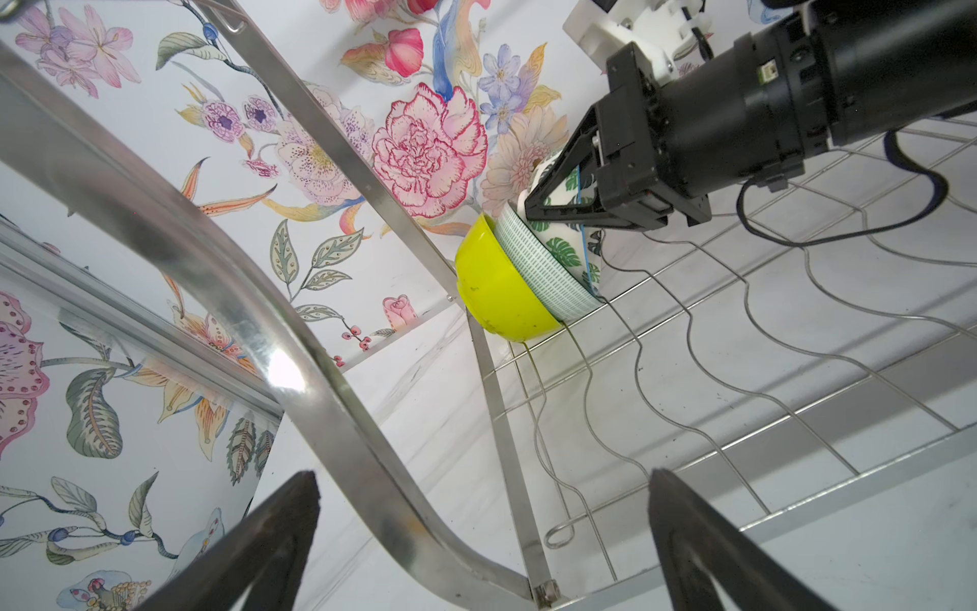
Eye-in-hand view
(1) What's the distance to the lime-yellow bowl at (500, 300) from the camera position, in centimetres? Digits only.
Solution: 25.0
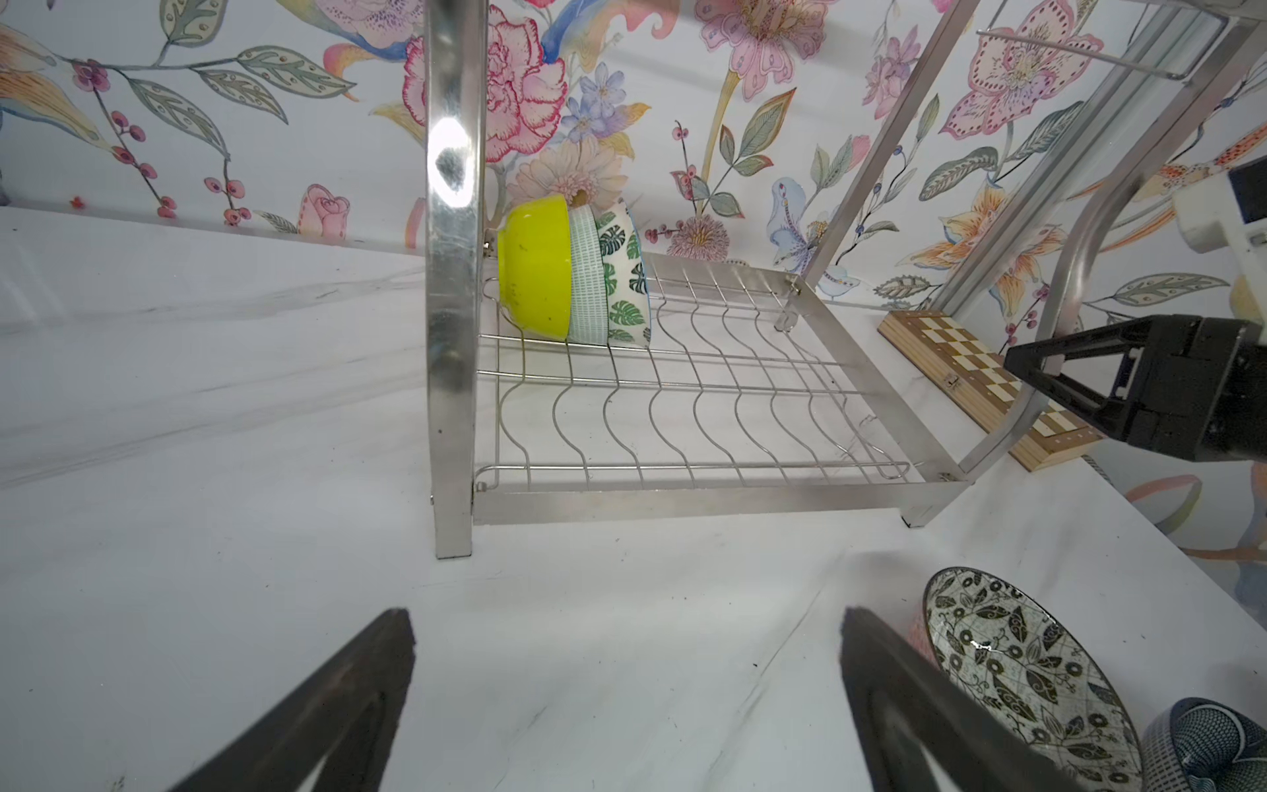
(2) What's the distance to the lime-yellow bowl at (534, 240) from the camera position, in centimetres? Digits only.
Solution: 32.8
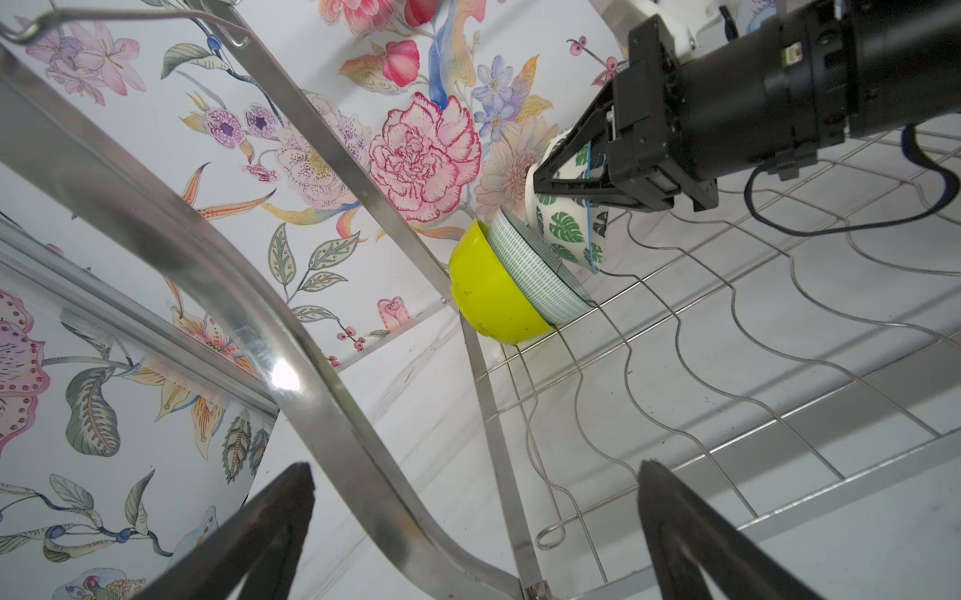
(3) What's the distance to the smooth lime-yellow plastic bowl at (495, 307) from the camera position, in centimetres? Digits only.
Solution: 25.2
